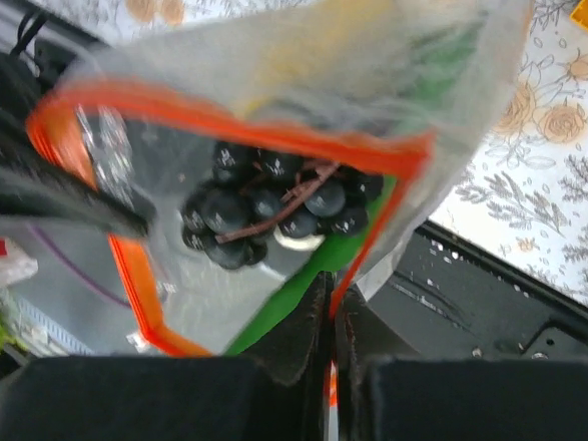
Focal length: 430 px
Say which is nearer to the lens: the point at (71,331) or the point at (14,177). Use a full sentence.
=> Between the point at (14,177) and the point at (71,331), the nearer to the camera turns out to be the point at (14,177).
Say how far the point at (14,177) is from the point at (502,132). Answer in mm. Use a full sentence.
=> The Euclidean distance from the point at (14,177) to the point at (502,132) measures 303 millimeters.
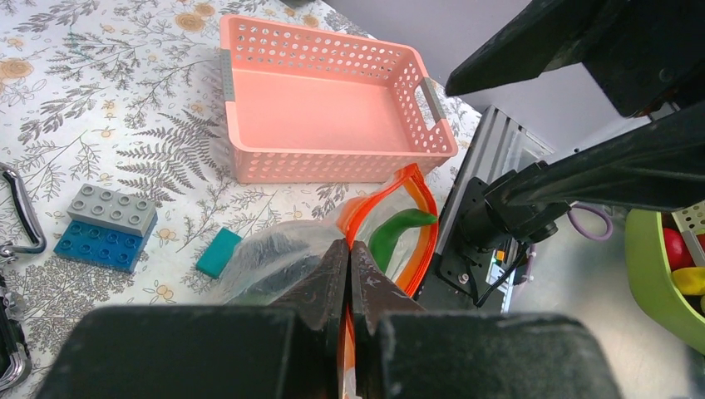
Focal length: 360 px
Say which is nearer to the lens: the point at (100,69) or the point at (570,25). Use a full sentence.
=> Between the point at (570,25) and the point at (100,69), the nearer to the camera turns out to be the point at (570,25).
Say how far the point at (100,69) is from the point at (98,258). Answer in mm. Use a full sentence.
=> The Euclidean distance from the point at (100,69) to the point at (98,258) measures 255 millimeters.
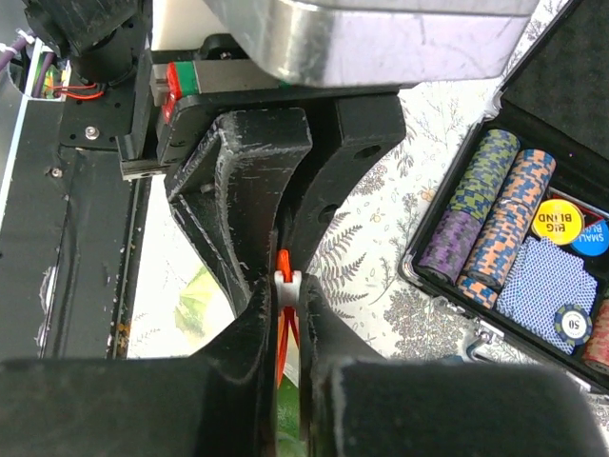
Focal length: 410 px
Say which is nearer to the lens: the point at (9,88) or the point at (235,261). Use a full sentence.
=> Between the point at (235,261) and the point at (9,88), the nearer to the camera turns out to be the point at (235,261).
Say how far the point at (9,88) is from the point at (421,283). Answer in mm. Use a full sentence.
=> The Euclidean distance from the point at (9,88) to the point at (421,283) measures 477 millimeters.
